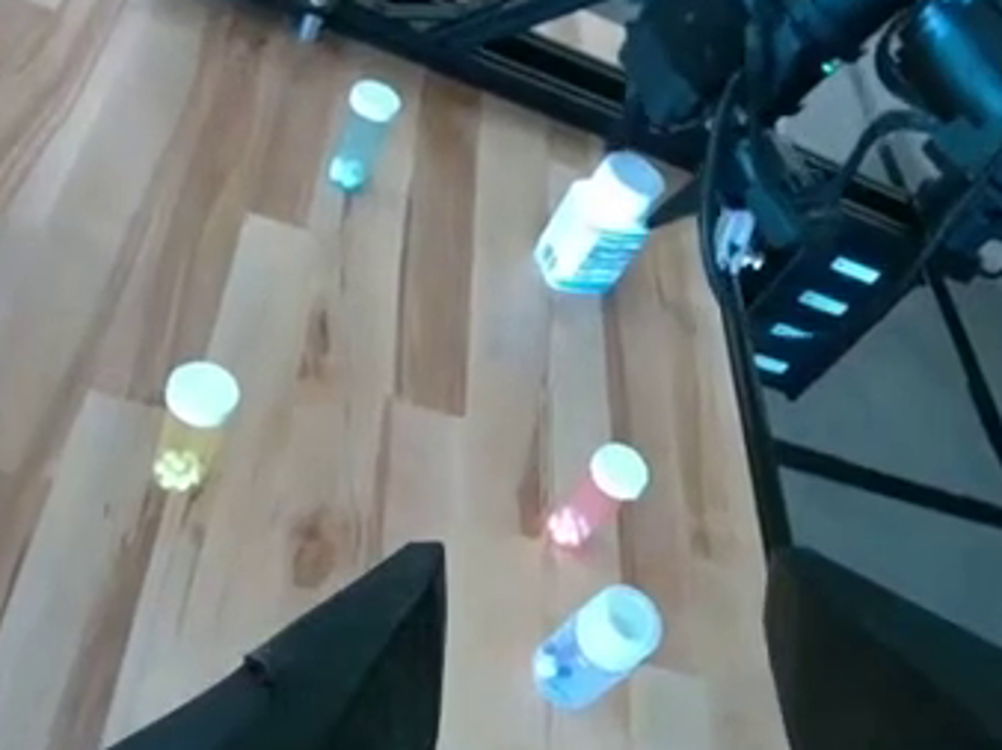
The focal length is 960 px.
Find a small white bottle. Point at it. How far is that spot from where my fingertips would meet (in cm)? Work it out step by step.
Where the fingertips would meet: pixel (626, 594), depth ≈ 11.0 cm
Small white bottle: pixel (594, 238), depth ≈ 56.5 cm
Ahead = object depth - fingertip depth = 56.5 - 11.0 = 45.5 cm
Right of the fingertips ≈ 2.4 cm
Down from the fingertips ≈ -13.0 cm
Distance = sqrt(ahead^2 + right^2 + down^2) = sqrt(45.5^2 + 2.4^2 + (-13.0)^2) = 47.4 cm
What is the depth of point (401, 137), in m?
0.616
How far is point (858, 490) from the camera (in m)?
1.929
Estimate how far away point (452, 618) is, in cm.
42.8
